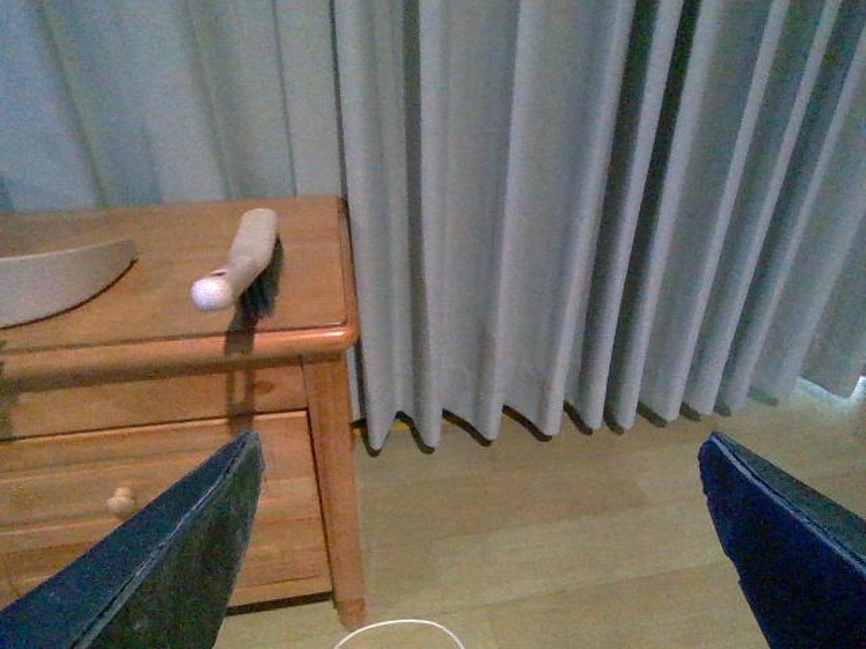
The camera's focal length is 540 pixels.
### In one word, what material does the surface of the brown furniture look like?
Wood

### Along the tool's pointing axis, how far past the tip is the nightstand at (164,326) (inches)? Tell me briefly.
Around 12.9 inches to go.

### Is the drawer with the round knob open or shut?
The drawer with the round knob is shut.

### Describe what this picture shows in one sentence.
A brown wooden cabinet with a pale, long object and a pale curved object on top stands in front of grey curtains on a wood-look floor, with dark gripper fingers at the lower left and right.

